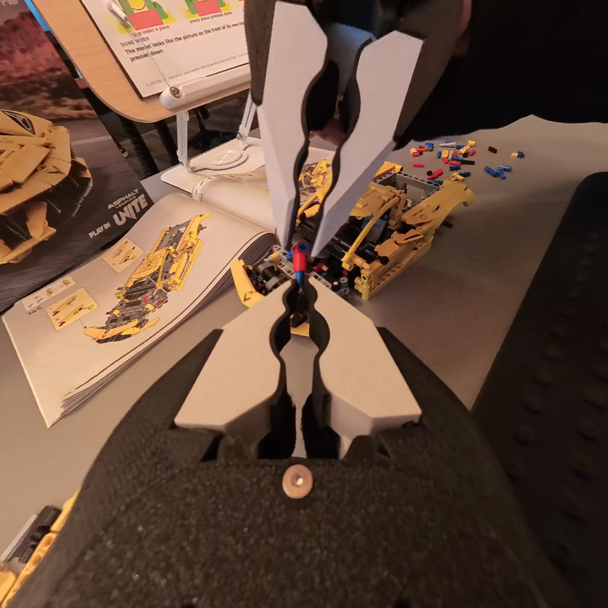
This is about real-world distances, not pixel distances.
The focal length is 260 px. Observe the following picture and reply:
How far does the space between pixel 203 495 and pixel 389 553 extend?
0.110 ft

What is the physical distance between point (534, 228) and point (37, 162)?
1.802ft

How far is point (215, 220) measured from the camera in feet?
1.029

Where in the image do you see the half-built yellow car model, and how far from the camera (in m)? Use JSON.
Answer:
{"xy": [395, 230], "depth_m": 0.242}

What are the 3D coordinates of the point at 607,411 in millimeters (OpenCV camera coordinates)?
(169, 60, 142)

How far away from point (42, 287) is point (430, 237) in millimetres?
460

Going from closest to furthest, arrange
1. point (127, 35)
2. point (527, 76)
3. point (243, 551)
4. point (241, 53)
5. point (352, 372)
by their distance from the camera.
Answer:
point (243, 551) → point (352, 372) → point (527, 76) → point (127, 35) → point (241, 53)

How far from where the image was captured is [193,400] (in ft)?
0.226

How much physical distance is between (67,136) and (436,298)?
440 mm

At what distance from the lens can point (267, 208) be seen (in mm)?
318

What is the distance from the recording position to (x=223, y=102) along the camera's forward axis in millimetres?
3228

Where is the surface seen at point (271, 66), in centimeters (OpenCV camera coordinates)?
(-1.4, -10.4, 11.2)

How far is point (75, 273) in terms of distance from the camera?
1.060ft

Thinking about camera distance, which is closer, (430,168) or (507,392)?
(507,392)

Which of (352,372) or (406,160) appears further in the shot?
(406,160)

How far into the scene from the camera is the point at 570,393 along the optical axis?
0.152 m

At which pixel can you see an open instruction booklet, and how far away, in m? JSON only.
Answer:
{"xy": [131, 296], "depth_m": 0.283}

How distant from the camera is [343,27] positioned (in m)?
0.125

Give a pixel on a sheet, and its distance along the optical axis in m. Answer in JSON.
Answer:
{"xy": [158, 49], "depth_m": 0.306}

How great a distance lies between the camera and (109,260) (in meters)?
0.331
